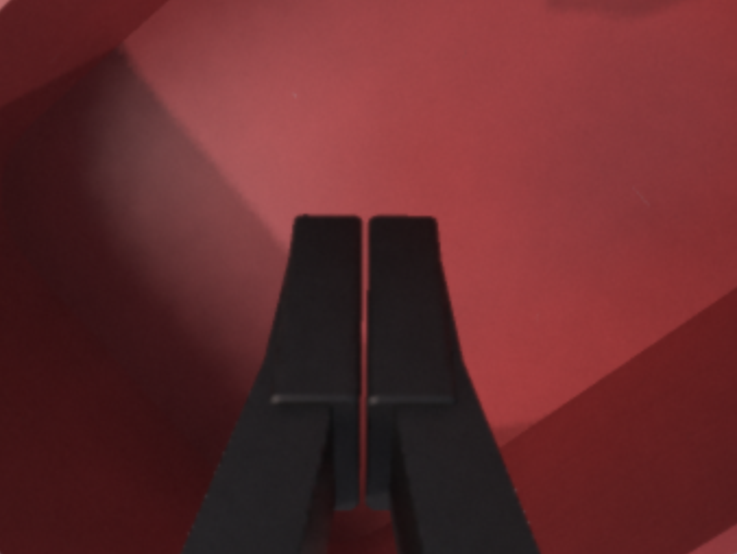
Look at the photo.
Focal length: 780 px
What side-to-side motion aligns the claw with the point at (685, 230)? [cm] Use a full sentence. The arm's lateral step to align the jaws with the point at (685, 230) is 7.8 cm to the right.
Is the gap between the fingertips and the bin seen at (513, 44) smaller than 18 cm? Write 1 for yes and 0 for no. 1
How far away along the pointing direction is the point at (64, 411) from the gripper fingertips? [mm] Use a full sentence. Counting only the direction the gripper points, the point at (64, 411) is ahead of the jaw tips by 25 mm.
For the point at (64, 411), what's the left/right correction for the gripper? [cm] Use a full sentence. Measured left/right from the fingertips, the point at (64, 411) sits 7.1 cm to the left.
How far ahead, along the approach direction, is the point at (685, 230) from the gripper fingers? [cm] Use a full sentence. The gripper's remaining advance to be level with the point at (685, 230) is 5.6 cm.
